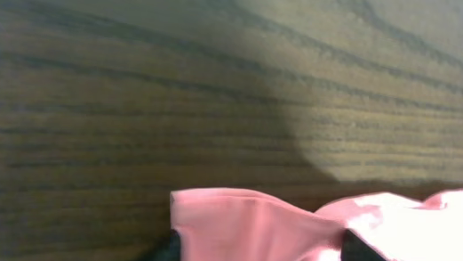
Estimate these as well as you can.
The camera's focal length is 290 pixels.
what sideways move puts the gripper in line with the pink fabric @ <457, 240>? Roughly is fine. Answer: 0.10m right
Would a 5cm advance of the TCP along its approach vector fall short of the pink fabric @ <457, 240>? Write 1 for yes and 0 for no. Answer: 0
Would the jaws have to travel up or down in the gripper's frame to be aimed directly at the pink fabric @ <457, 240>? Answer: down
